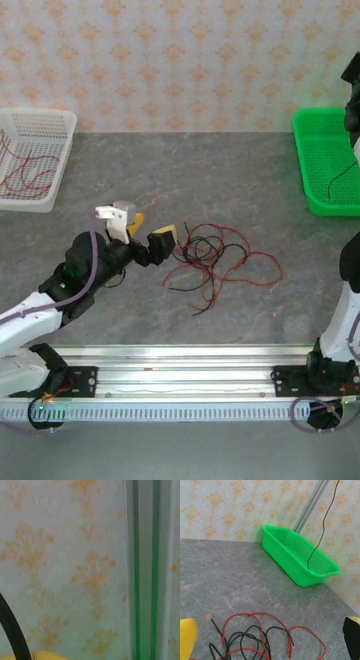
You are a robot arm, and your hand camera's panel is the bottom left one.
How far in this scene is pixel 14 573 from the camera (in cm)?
30.4

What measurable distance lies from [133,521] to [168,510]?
0.124ft

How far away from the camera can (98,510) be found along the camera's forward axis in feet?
1.058

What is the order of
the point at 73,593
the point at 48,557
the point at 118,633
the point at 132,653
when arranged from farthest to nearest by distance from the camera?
the point at 132,653 > the point at 118,633 > the point at 73,593 > the point at 48,557

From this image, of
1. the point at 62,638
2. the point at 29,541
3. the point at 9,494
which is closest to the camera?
the point at 9,494

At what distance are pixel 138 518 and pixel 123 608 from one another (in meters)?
0.142

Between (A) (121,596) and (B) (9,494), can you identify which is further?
(A) (121,596)

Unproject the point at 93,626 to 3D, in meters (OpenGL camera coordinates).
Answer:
(0.004, -0.075, -0.410)

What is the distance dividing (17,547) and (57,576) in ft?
0.212

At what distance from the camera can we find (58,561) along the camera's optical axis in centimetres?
32.8

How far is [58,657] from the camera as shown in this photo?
0.284ft

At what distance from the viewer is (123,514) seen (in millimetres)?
344

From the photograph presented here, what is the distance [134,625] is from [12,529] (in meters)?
0.237

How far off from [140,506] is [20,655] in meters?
0.276

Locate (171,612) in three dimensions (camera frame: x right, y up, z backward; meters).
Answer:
(0.101, -0.053, -0.401)

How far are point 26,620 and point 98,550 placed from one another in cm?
11.7

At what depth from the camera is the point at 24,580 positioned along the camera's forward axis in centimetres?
31.6

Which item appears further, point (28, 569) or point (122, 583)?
point (122, 583)

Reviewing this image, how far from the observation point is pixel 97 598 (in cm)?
38.8

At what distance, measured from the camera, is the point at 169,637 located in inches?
16.87

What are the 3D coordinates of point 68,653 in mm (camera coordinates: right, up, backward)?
(-30, -114, -411)

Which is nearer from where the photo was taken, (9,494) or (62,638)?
(9,494)

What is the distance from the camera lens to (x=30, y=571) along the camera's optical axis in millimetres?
314
